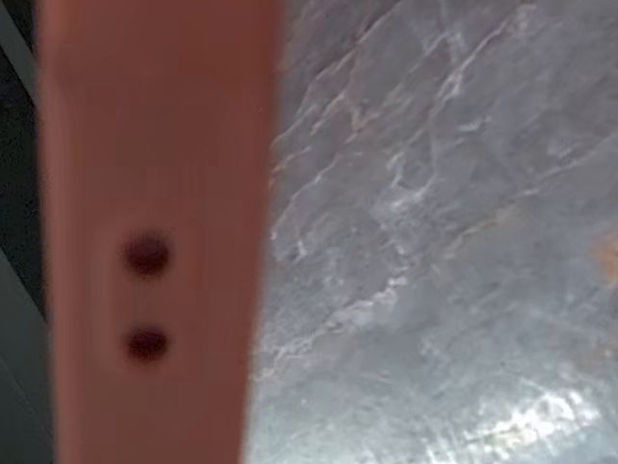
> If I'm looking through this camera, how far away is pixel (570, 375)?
Approx. 0.189 meters
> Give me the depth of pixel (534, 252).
Approx. 0.183 meters
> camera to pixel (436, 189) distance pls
Approx. 0.180 meters
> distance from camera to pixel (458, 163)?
Approx. 0.179 meters
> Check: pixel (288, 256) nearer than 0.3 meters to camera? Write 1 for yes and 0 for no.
1
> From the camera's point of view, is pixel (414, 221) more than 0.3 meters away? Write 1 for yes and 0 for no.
0
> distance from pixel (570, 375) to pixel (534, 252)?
Approx. 0.032 meters
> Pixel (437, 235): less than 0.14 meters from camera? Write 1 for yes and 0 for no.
0
